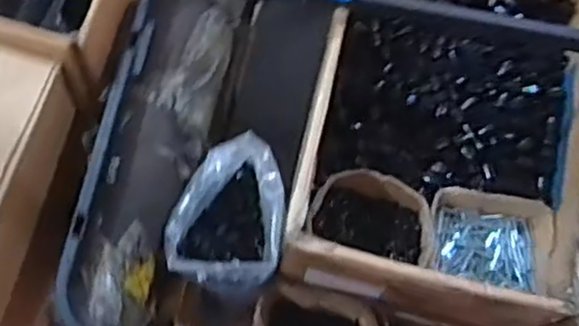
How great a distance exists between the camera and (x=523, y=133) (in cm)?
97.2

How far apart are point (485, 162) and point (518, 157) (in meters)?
0.04

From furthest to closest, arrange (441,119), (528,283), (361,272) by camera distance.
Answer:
(441,119)
(528,283)
(361,272)

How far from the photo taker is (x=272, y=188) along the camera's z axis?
820 millimetres

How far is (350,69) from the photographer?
3.236ft

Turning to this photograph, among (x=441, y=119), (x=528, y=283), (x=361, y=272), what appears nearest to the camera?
(x=361, y=272)

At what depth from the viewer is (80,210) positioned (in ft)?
2.39

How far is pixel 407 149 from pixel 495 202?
13.8 cm

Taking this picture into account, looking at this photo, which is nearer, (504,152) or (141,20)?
(141,20)

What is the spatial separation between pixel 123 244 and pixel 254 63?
1.354 feet

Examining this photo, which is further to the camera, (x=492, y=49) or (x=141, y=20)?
(x=492, y=49)

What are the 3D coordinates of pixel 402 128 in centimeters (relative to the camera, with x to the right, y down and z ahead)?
(15.8, -4.7, 98.9)

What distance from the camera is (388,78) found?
1031mm

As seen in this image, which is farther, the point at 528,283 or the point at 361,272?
the point at 528,283

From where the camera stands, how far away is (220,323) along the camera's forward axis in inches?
37.82

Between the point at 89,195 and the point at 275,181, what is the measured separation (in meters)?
0.22

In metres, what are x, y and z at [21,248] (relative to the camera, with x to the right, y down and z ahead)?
(-0.324, 0.103, 0.788)

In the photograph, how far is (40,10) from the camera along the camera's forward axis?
883mm

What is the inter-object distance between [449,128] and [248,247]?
0.35 m

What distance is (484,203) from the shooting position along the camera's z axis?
93.9 cm

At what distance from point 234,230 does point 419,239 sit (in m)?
0.25

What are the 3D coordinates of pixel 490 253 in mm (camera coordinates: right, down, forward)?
(268, 123, 927)

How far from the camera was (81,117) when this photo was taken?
2.841 feet
